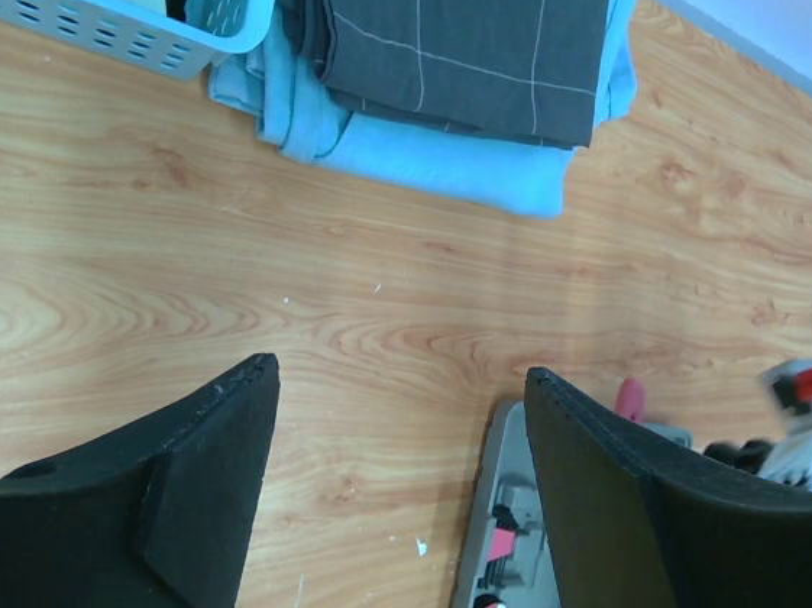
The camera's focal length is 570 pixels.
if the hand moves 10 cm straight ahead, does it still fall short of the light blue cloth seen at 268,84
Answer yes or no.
yes
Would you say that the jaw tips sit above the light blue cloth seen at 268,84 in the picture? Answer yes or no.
no
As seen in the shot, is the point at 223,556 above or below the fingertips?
below
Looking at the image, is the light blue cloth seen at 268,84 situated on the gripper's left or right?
left
